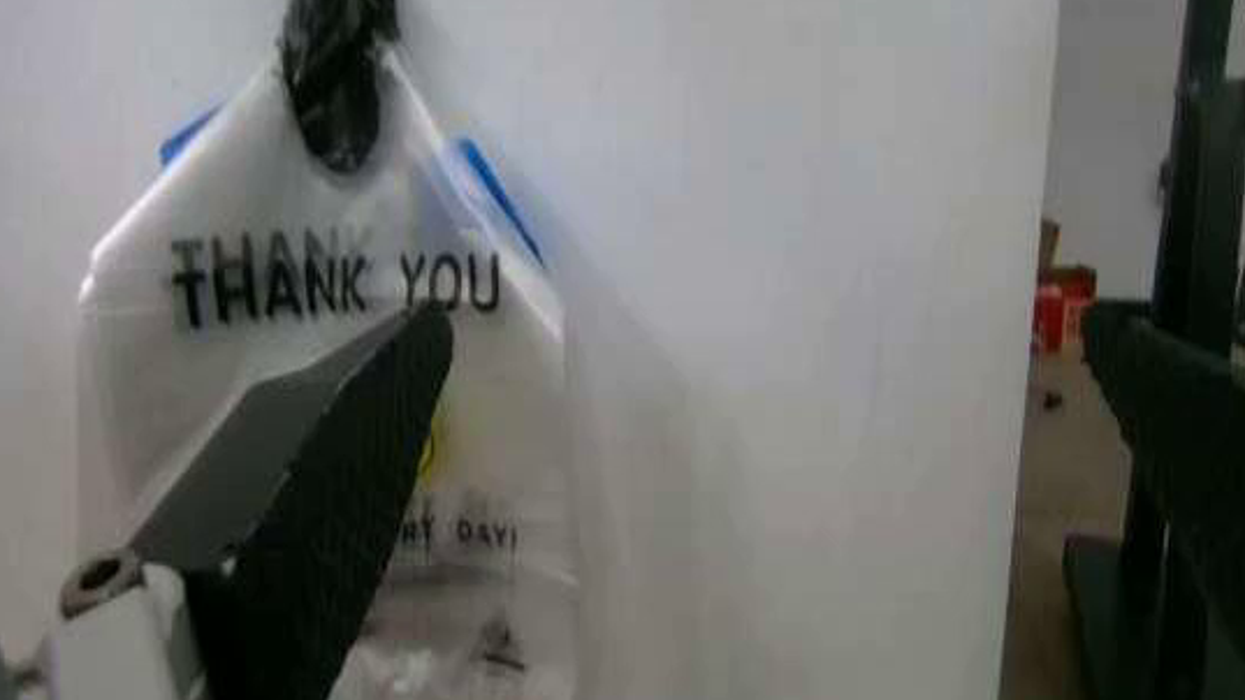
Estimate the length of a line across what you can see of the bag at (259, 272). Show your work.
Actual size ≈ 29.1 cm
Edge pixels: (89, 272), (545, 272)
Apparent size = 545 − 89 = 456 px
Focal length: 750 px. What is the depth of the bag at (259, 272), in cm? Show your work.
Depth = focal length × actual size / apparent size = 750 × 29.1 / 456 = 47.9 cm
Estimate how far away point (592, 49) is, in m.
0.53
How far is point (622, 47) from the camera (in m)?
0.53
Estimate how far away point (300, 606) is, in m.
0.08
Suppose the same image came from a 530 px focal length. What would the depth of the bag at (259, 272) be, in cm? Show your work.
Depth = focal length × actual size / apparent size = 530 × 29.1 / 456 = 33.8 cm
